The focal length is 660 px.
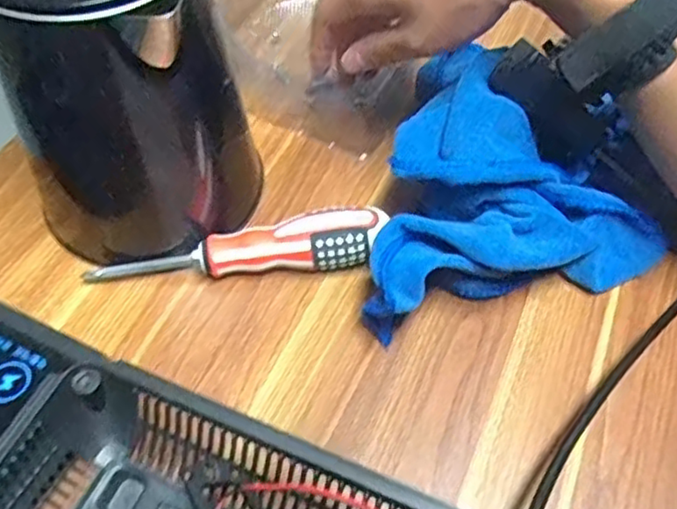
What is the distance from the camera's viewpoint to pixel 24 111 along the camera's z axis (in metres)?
0.369

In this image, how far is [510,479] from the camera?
0.340 meters

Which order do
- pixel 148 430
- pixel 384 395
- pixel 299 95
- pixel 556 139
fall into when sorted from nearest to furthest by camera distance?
pixel 148 430 → pixel 384 395 → pixel 556 139 → pixel 299 95

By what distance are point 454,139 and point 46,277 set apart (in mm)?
263

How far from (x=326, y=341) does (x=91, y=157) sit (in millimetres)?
176

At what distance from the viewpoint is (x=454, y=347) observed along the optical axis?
385mm

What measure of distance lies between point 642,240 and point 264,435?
26.1 cm

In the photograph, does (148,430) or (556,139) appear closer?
(148,430)

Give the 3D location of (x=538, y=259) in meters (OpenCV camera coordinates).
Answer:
(0.112, 0.003, 0.371)

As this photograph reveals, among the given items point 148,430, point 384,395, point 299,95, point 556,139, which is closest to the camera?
point 148,430

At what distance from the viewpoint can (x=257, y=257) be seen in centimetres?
39.2

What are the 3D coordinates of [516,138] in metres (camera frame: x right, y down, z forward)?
(0.101, -0.066, 0.375)

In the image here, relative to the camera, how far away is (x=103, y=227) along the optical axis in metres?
0.408

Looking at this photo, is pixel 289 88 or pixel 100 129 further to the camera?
pixel 289 88

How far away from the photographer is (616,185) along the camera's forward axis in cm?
40.8

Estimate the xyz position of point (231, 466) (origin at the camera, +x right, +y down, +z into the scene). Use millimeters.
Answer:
(-50, 98, 307)

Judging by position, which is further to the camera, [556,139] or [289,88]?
[289,88]

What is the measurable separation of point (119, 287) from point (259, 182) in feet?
0.377

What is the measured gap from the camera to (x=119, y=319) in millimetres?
396

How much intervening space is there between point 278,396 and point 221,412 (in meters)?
0.063

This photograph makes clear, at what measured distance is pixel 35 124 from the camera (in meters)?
0.374

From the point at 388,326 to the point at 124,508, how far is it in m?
0.169

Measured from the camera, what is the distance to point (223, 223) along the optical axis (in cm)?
42.4
